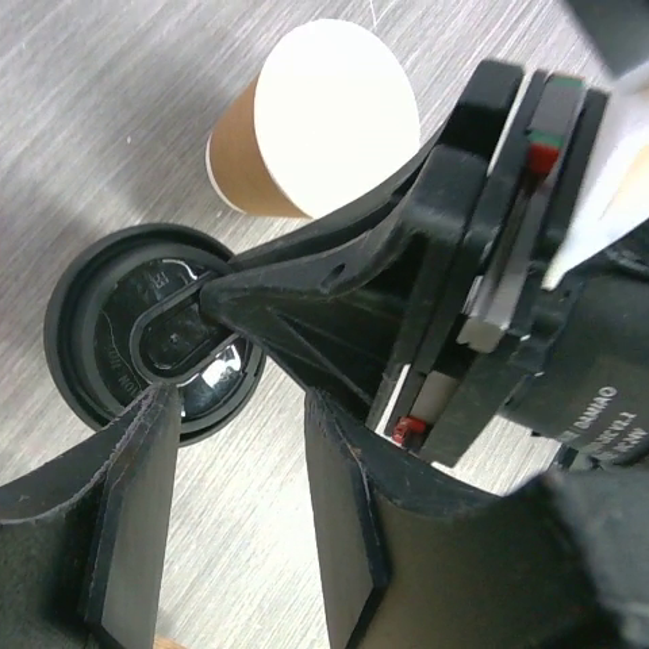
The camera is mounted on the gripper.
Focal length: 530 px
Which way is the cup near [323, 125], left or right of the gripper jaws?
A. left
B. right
B.
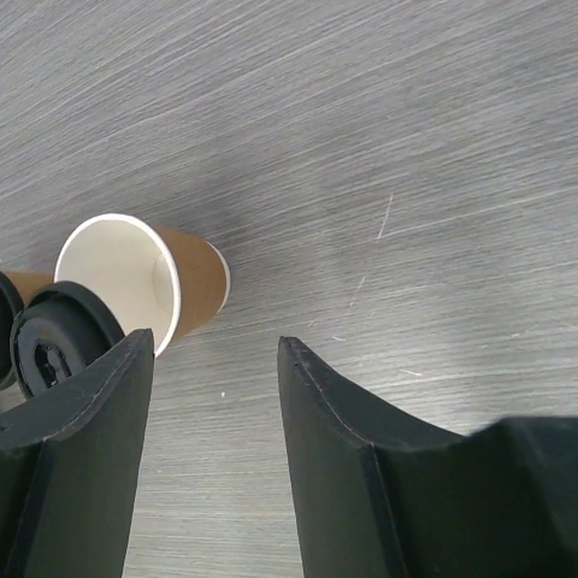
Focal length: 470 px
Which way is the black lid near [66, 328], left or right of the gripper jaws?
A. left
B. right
A.
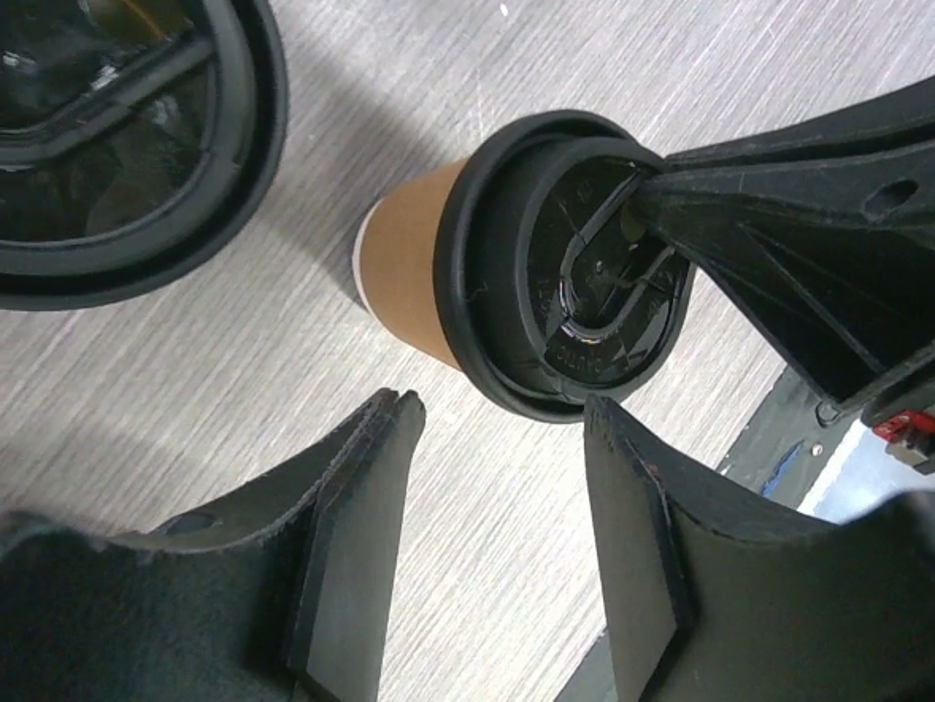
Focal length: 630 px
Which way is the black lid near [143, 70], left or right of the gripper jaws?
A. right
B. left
B.
